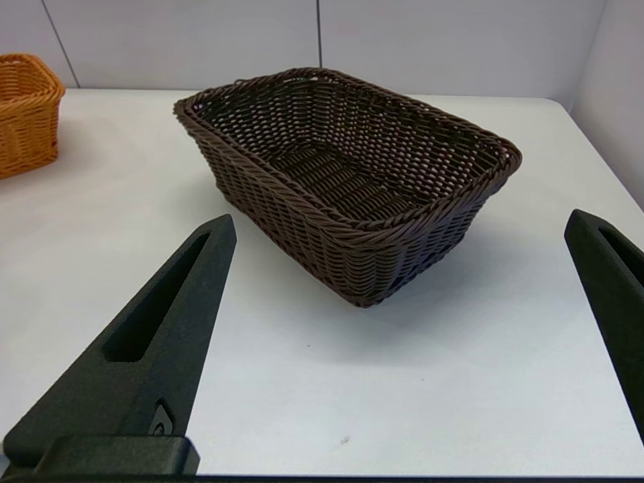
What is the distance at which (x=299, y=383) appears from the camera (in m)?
0.30

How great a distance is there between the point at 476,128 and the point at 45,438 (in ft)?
1.26

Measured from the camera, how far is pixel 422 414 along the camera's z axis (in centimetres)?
27.1

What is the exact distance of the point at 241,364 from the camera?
0.31 metres

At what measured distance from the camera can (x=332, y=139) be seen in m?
0.52

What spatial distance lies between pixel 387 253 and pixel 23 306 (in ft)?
0.99

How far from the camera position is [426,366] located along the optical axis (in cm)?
29.8

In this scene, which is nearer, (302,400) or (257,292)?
(302,400)

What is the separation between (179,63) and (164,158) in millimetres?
248

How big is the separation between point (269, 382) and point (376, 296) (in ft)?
0.33

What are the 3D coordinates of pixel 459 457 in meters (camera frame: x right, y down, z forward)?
(0.082, 0.128, 0.248)

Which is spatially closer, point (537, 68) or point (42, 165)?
point (42, 165)

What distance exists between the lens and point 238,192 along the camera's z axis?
419 mm

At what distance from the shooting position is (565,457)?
9.53 inches

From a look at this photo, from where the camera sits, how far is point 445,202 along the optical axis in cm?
29.0

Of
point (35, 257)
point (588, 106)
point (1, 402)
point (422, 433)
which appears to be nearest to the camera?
point (422, 433)

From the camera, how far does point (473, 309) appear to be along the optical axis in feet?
1.10

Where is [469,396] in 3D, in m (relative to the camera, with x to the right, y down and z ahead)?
(0.098, 0.103, 0.278)

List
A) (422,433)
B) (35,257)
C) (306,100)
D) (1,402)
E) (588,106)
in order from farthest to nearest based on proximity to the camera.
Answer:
(588,106) > (306,100) > (35,257) > (1,402) > (422,433)

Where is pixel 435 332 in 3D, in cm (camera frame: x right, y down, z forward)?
(8.7, 6.9, 32.1)

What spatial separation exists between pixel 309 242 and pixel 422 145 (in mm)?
169

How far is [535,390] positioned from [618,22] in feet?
1.76
